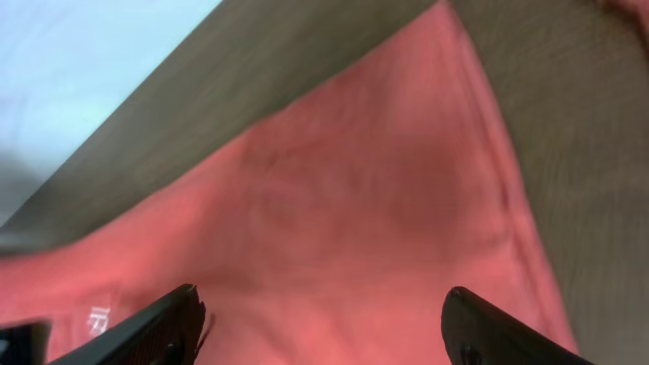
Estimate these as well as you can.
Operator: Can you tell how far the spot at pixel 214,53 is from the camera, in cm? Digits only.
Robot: 33.2
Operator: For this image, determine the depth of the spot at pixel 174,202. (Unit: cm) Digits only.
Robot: 33.8
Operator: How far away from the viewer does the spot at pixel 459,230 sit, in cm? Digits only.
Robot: 17.2
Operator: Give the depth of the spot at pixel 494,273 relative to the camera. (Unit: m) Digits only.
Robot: 0.159
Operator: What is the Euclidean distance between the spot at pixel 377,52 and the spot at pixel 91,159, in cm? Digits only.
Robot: 47.6
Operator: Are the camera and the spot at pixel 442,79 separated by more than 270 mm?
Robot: no
